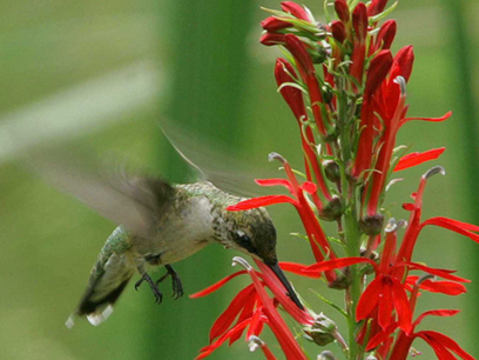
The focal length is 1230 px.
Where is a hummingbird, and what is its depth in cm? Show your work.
Pixel: (159, 230)
Endpoints: (32, 164), (276, 239)
Apparent size = sqrt((276 - 32)^2 + (239 - 164)^2) = 255 px
Physical size ≈ 7.3 cm
Depth = focal length * physical size / apparent size = 1230 * 7.3 / 255 = 35.2 cm
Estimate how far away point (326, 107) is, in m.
0.279
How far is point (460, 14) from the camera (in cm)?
32.9
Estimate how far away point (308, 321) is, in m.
0.282
